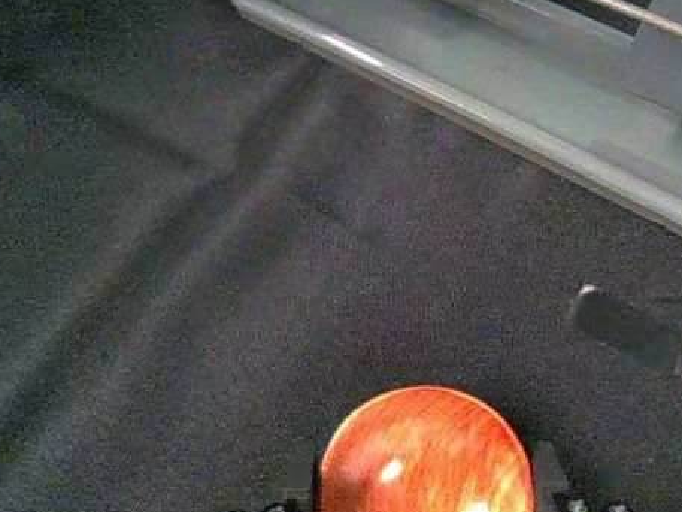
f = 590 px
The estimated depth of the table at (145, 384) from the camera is 8.2 inches.
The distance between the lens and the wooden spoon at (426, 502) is 6.9 inches.
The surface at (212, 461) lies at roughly 7.9 inches from the camera.
